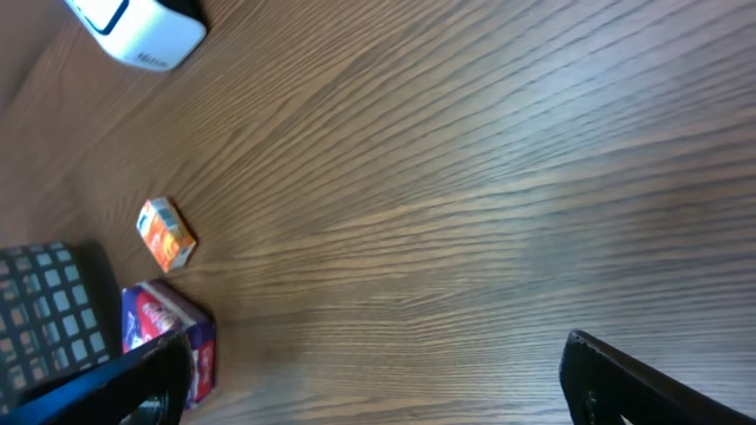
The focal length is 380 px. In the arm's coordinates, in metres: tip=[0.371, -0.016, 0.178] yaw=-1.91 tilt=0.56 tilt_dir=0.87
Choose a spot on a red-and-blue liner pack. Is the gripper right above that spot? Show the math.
Red-and-blue liner pack: at (156, 312)
Spot straight below the gripper: (520, 207)
Gap right in the picture ≈ -0.383 m
Gap up in the picture ≈ -0.165 m
Picture right, in the arm's axes = (cos(yaw), sin(yaw)) = (cos(-1.91), sin(-1.91)) = (-0.333, -0.943)
Picture up, in the arm's axes = (-sin(yaw), cos(yaw)) = (0.943, -0.333)
Move = gap right · picture right + gap up · picture up = -0.383 · (-0.333, -0.943) + (-0.165) · (0.943, -0.333) = (-0.028, 0.416) m
Target = tip + move = (0.371, -0.016) + (-0.028, 0.416) = (0.343, 0.400) m
Distance to move = √((-0.028)² + 0.416²) = 0.417 m
Lined up (within 0.02 m)? 0.417 ≥ 0.02, so no
